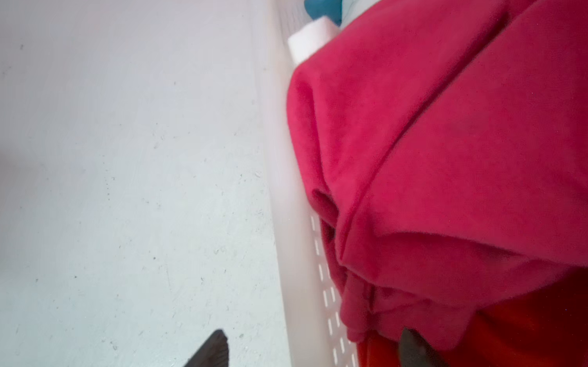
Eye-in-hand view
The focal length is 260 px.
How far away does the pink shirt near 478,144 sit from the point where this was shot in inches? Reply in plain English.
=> I'd say 3 inches.
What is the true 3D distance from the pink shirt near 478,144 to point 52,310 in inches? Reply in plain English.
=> Approximately 13 inches.
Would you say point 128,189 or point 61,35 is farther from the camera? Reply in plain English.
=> It would be point 61,35.
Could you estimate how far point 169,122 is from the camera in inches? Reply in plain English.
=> The camera is 10 inches from point 169,122.
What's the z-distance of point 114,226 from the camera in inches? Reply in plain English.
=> Somewhere near 9 inches.
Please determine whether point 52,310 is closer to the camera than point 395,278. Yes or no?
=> No
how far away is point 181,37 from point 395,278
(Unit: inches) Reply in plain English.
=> It comes to 12 inches.
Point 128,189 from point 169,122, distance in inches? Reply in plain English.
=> 3 inches or so.
